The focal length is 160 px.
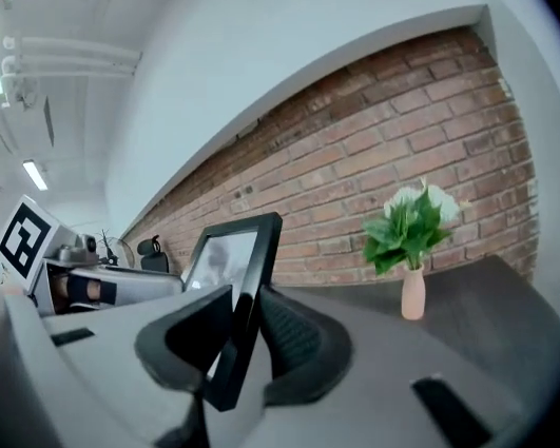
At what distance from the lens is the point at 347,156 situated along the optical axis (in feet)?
1.54

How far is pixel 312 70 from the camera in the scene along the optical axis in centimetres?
33.3

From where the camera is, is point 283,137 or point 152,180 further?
point 152,180

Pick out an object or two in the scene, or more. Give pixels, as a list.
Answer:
- plant (411,248)

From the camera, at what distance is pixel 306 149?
51.7cm

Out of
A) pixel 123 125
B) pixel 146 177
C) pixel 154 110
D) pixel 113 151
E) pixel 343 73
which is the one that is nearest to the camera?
pixel 343 73

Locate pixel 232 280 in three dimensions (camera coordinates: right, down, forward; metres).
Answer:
(-0.037, 0.046, 0.120)

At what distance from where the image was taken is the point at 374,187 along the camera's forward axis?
1.498 ft

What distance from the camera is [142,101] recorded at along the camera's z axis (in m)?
0.73

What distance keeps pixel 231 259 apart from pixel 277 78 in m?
0.50

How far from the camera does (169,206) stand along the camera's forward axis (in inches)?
41.46

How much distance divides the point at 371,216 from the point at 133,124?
1800 millimetres

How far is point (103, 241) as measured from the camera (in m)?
2.11

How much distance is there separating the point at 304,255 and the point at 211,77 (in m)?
0.80

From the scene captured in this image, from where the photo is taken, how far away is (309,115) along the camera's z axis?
477 mm

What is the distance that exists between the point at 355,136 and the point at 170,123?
871 mm

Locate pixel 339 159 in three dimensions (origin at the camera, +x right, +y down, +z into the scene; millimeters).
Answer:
(193, -200, 482)
